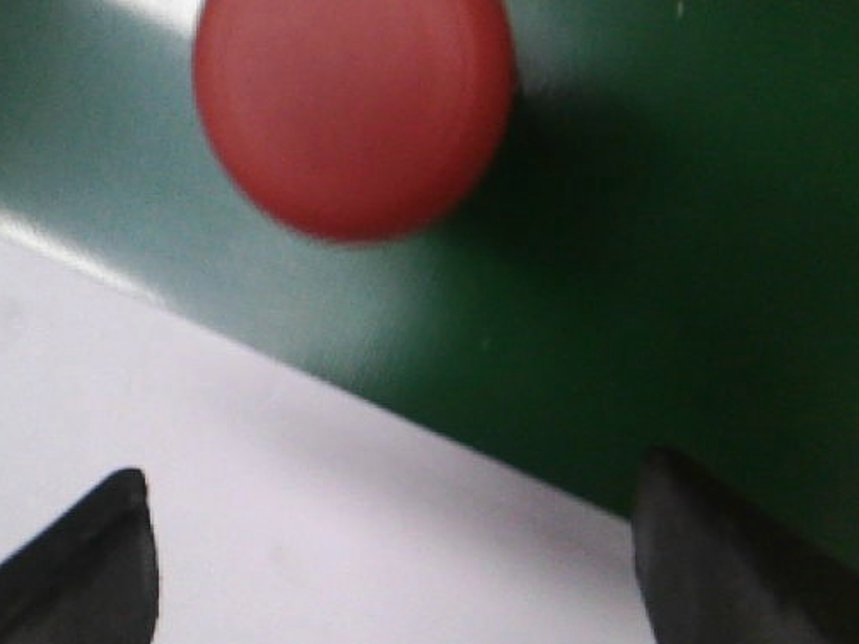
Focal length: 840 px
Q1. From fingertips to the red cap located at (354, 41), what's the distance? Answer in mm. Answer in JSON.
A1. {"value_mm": 65}

